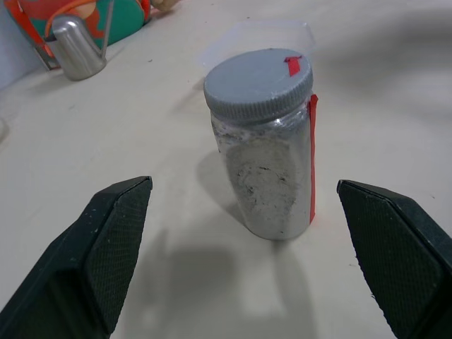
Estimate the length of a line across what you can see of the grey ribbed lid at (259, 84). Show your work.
Real size: about 4.7 cm
Opposite edges: (205, 94), (312, 76)
Size in the image = sqrt((312 - 205)^2 + (94 - 76)^2) = 109 px
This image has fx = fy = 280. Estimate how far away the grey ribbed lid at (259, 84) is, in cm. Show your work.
Depth = focal length * real size / size in the image = 280 * 4.7 / 109 = 12.1 cm
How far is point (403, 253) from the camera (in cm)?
6.8
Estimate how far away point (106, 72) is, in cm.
52.1
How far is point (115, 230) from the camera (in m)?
0.071
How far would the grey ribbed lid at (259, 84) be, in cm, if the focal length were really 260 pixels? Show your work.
Depth = focal length * real size / size in the image = 260 * 4.7 / 109 = 11.2 cm
